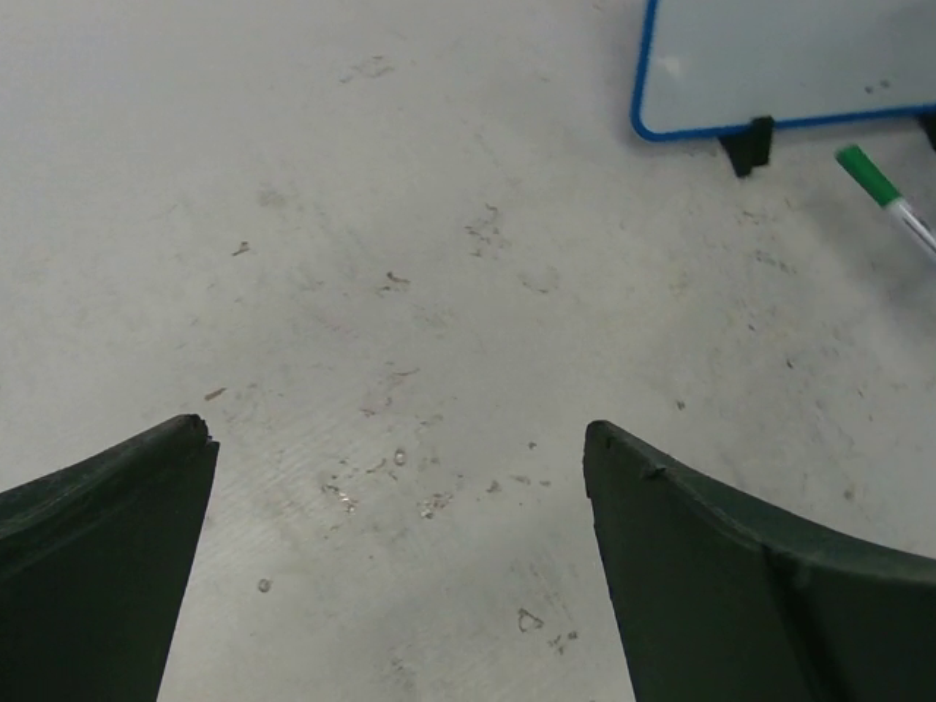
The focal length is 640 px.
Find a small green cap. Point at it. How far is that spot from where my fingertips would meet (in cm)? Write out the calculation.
Where the fingertips would meet: pixel (394, 431), depth ~ 14.9 cm
Small green cap: pixel (851, 160), depth ~ 36.5 cm
Ahead = object depth - fingertip depth = 36.5 - 14.9 = 21.6 cm
Right of the fingertips ~ 26.0 cm
Down from the fingertips ~ -13.3 cm
Straight-line distance = sqrt(ahead**2 + right**2 + down**2) = sqrt(21.6**2 + 26.0**2 + (-13.3)**2) = 36.3 cm
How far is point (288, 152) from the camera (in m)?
0.411
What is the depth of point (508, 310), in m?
0.388
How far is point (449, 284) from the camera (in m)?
0.391
